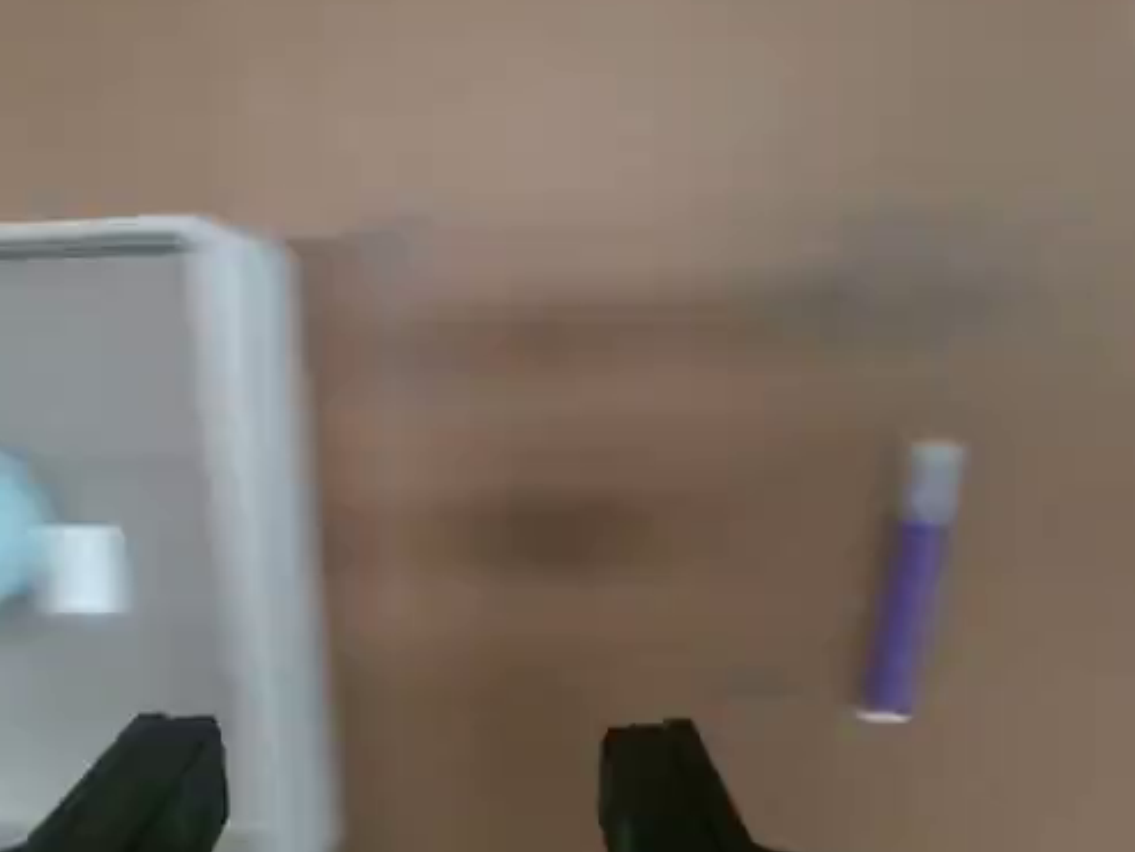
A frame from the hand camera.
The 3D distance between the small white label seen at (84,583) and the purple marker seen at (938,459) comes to 39.6 centimetres.
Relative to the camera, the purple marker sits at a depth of 37.9 centimetres.
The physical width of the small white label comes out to 4.1 centimetres.
